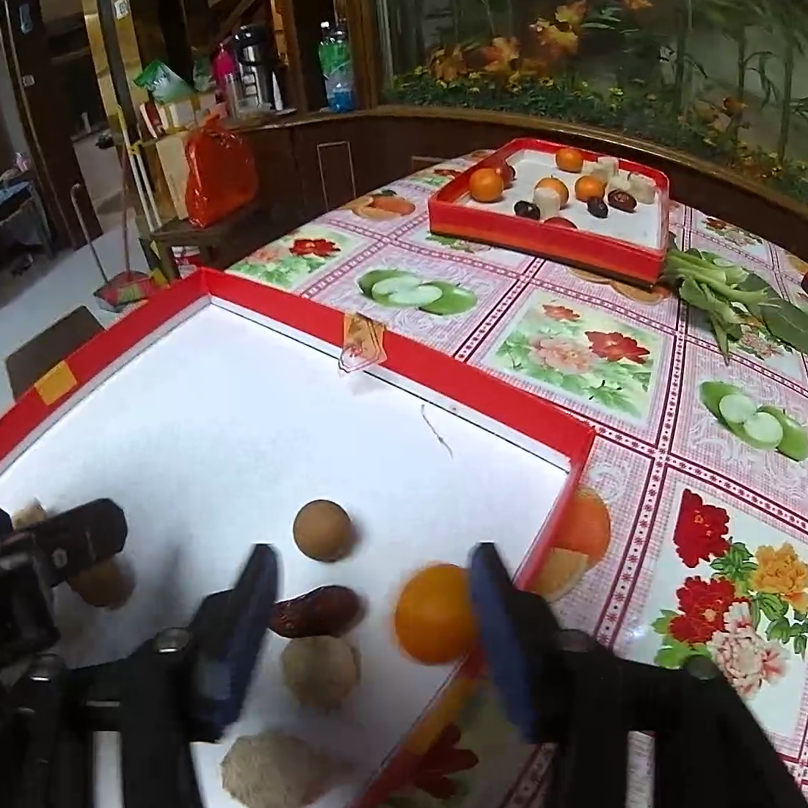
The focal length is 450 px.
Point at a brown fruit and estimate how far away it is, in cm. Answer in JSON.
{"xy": [322, 530], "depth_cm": 15.5}
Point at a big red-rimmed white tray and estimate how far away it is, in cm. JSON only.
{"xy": [302, 310], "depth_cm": 24.3}
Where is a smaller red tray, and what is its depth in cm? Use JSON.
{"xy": [552, 240], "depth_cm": 30.5}
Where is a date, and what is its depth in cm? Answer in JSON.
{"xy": [315, 610], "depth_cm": 14.0}
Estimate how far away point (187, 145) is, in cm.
107.1
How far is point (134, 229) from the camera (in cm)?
213.1
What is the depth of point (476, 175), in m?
0.384
